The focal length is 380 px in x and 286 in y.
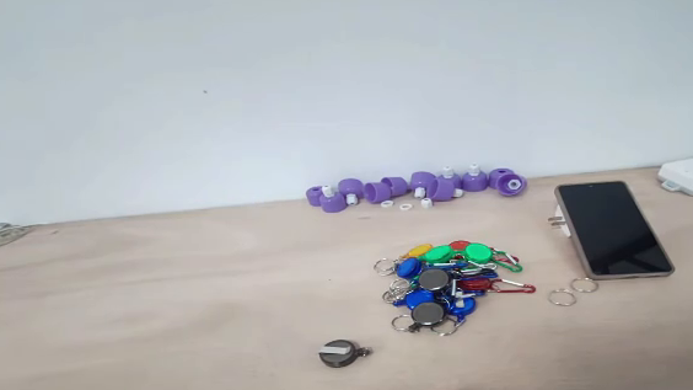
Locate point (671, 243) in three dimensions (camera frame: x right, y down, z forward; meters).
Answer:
(0.341, 0.061, 0.359)

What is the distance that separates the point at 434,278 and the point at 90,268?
482 mm

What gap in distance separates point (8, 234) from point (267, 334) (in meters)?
0.641

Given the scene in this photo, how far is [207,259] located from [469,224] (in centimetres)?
34.6

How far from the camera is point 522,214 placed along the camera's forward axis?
18.79 inches

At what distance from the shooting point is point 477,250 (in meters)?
0.392

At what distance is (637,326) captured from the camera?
0.878 ft

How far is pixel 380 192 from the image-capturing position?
575 mm

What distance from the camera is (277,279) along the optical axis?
1.436 ft

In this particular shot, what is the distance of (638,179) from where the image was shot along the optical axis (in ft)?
1.723

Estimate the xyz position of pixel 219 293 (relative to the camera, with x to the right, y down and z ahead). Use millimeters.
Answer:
(-145, 147, 433)

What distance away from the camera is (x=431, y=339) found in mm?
303

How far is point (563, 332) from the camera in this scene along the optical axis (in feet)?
0.918

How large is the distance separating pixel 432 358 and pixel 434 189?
32.6cm

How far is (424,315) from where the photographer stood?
31.8 cm

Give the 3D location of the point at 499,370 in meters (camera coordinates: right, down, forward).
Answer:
(0.120, 0.179, 0.255)
